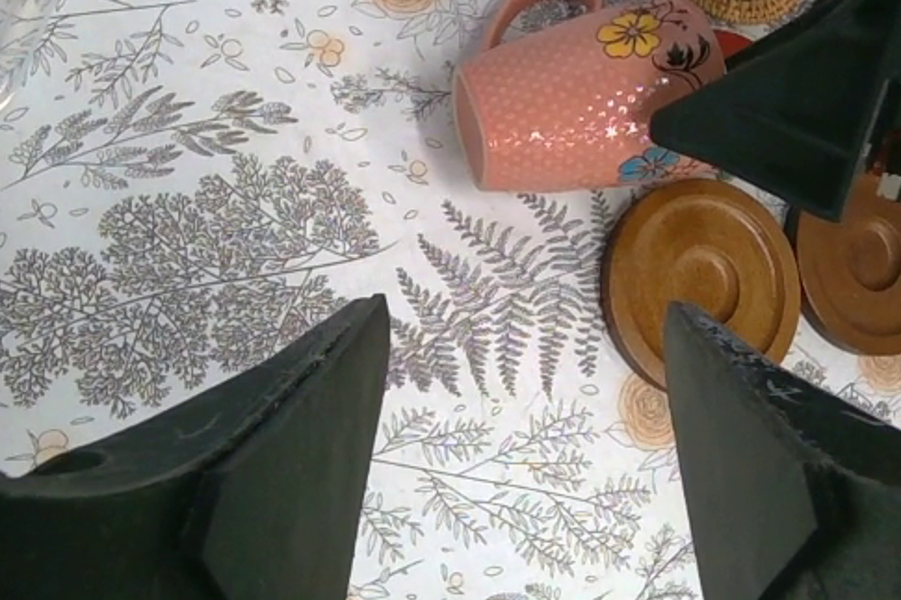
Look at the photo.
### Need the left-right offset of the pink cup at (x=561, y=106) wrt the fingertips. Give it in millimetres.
right: 13 millimetres

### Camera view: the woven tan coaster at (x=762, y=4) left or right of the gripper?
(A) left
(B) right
B

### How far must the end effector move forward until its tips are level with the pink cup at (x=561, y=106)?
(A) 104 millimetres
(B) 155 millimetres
B

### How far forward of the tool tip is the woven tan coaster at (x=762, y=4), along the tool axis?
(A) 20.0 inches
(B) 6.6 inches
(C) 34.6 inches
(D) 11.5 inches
D

